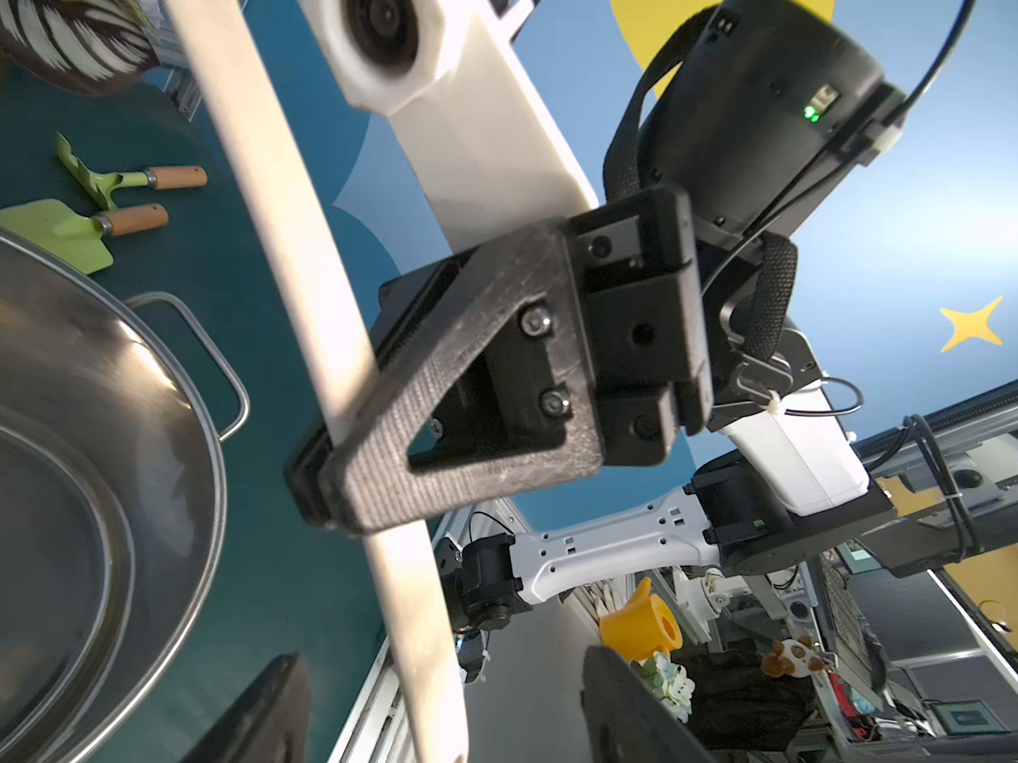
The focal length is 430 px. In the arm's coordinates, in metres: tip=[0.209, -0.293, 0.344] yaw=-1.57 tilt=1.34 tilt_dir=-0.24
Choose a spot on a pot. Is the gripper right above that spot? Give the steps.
Pot: at (37, 478)
Spot straight below the gripper: (450, 642)
Gap right in the picture ~ -0.099 m
Gap up in the picture ~ 0.149 m
Picture right, in the arm's axes = (cos(yaw), sin(yaw)) = (cos(-1.57), sin(-1.57)) = (0.001, -1.000)
Picture up, in the arm's axes = (-sin(yaw), cos(yaw)) = (1.000, 0.001)
Move = gap right * picture right + gap up * picture up = -0.099 * (0.001, -1.000) + 0.149 * (1.000, 0.001) = (0.149, 0.099) m
Goal = tip + move = (0.209, -0.293) + (0.149, 0.099) = (0.358, -0.194) m
Length of the move = sqrt(0.149**2 + 0.099**2) = 0.179 m
Lined up (within 0.02 m)? 0.179 >= 0.02, so no
